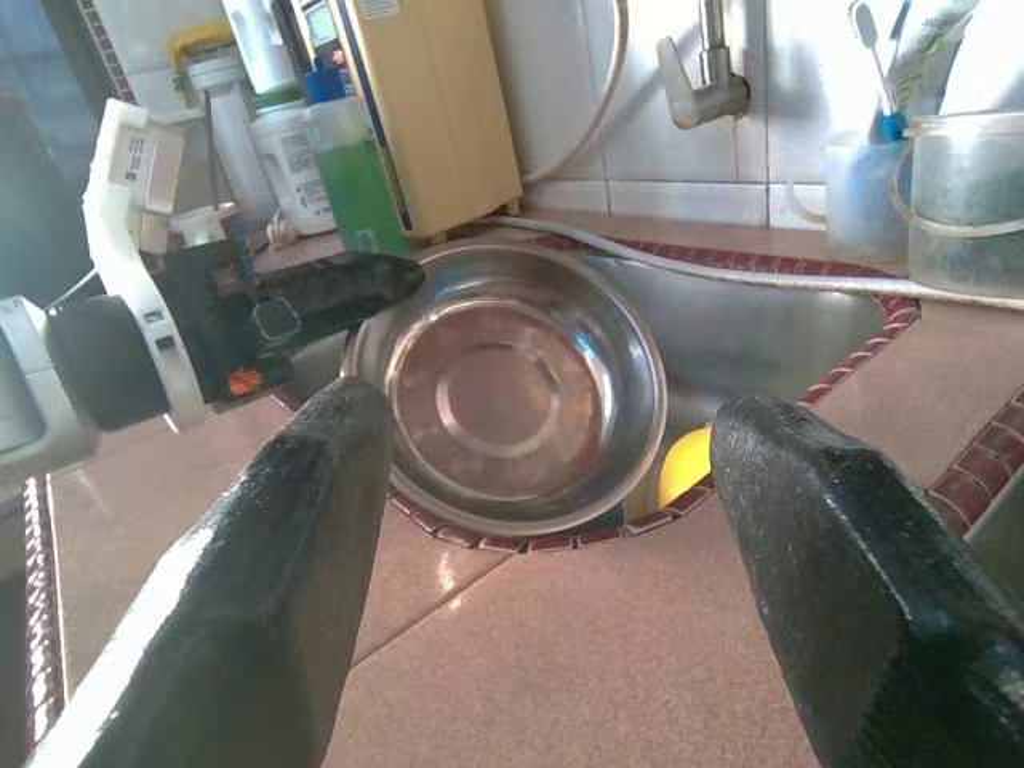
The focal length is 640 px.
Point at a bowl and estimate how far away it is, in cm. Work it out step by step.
Position in the image: (517, 367)
Endpoints: (401, 304), (630, 490)
Span in the image = √((630 - 401)² + (490 - 304)²) = 295 px
Physical span ≈ 13.2 cm
Depth = focal length × physical span / span in the image = 640 × 13.2 / 295 = 28.6 cm
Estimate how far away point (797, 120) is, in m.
0.495
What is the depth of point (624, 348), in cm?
30.8
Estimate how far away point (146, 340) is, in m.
0.223
